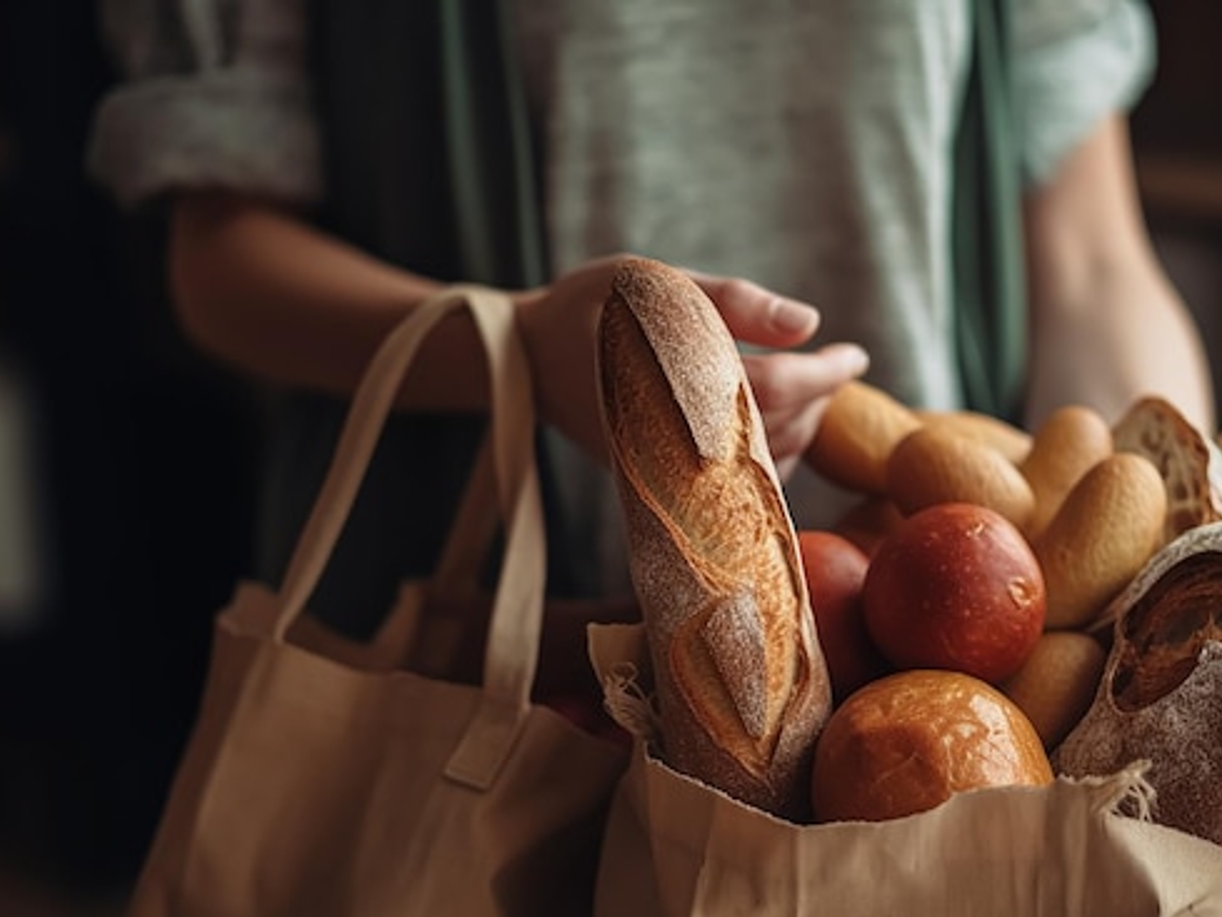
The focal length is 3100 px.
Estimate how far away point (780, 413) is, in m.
1.445
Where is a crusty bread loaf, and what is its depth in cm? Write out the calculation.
Pixel: (708, 543)
Endpoints: (638, 258), (773, 813)
Size in pixels = √((773 − 638)² + (813 − 258)²) = 571 px
Real size ≈ 24.2 cm
Distance from the camera = focal length × real size / size in pixels = 3100 × 24.2 / 571 = 131.4 cm
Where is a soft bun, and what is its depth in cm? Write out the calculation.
Pixel: (920, 745)
Endpoints: (815, 768), (1030, 725)
Size in pixels = √((1030 − 815)² + (768 − 725)²) = 219 px
Real size ≈ 8.9 cm
Distance from the camera = focal length × real size / size in pixels = 3100 × 8.9 / 219 = 126.0 cm
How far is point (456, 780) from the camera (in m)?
1.430
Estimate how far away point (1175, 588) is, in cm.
130.2
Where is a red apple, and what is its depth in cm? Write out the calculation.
Pixel: (955, 593)
Endpoints: (868, 565), (1043, 623)
Size in pixels = √((1043 − 868)² + (623 − 565)²) = 184 px
Real size ≈ 7.8 cm
Distance from the camera = focal length × real size / size in pixels = 3100 × 7.8 / 184 = 131.4 cm
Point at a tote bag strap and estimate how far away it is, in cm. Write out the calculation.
Pixel: (508, 500)
Endpoints: (428, 301), (483, 785)
Size in pixels = √((483 − 428)² + (785 − 301)²) = 487 px
Real size ≈ 23.4 cm
Distance from the camera = focal length × real size / size in pixels = 3100 × 23.4 / 487 = 149.0 cm
